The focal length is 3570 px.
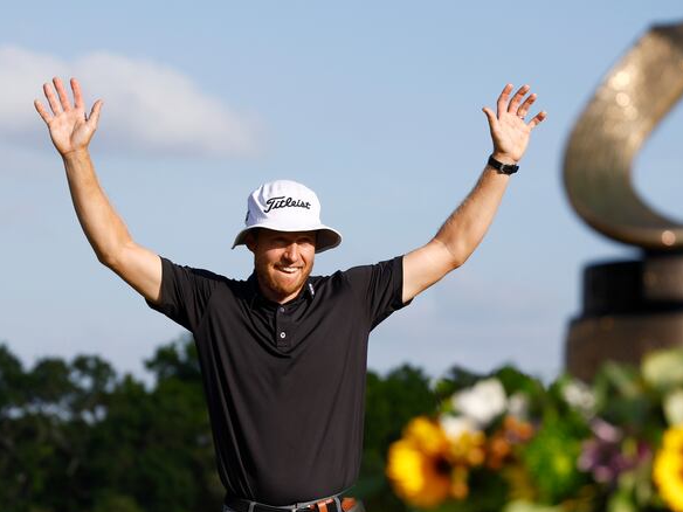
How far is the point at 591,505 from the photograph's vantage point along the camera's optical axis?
318 inches

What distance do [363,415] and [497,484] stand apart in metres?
5.42

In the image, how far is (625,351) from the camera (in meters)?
9.45

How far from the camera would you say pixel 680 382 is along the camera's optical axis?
319 inches

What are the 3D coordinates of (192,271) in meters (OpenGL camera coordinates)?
(-0.58, -0.06, -13.99)

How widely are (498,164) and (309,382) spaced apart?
1149 mm

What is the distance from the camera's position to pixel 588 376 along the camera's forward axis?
31.8 ft

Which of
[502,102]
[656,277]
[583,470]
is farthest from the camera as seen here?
[502,102]

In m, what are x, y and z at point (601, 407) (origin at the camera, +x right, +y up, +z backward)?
(0.59, -0.34, -8.11)

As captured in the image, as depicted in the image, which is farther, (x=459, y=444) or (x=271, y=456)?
(x=271, y=456)

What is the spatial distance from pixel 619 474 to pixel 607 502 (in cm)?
17

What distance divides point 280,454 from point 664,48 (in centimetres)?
339

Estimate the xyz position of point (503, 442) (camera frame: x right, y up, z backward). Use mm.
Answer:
(378, -435, -8325)

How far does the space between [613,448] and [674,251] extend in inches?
65.4

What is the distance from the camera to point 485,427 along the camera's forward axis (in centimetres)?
854

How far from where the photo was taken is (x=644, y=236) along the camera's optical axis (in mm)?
9592

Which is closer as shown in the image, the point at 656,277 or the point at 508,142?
the point at 656,277

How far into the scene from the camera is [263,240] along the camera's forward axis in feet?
44.8

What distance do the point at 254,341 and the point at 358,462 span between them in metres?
0.61

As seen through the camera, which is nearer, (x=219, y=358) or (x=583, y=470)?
(x=583, y=470)

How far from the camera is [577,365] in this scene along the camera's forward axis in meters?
9.75

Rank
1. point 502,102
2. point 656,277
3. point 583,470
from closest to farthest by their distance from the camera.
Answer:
point 583,470, point 656,277, point 502,102

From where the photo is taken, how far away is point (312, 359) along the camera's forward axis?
13.4 meters
